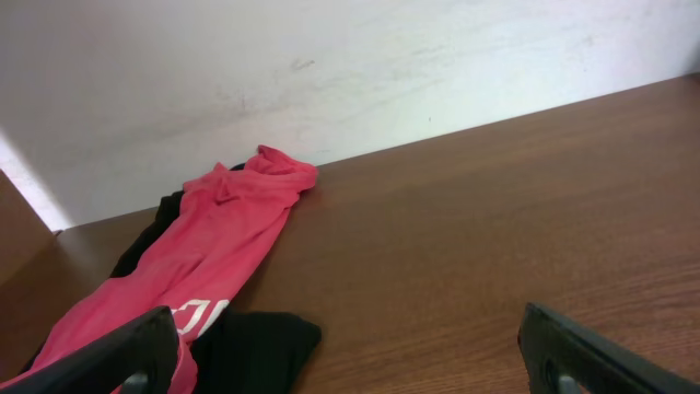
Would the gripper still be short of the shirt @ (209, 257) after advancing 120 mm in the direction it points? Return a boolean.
true
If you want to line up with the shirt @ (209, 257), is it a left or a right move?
left
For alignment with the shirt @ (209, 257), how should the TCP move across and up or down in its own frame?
left 166 mm; down 173 mm
